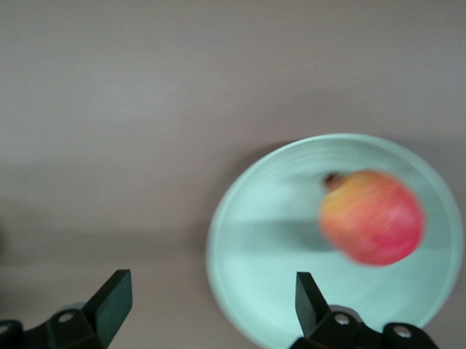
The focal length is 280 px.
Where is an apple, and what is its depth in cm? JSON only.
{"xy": [371, 217], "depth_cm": 20.8}
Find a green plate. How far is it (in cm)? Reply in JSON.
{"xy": [254, 284], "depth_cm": 28.1}
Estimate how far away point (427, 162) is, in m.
0.268
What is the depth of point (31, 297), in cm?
31.2
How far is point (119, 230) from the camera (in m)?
0.294
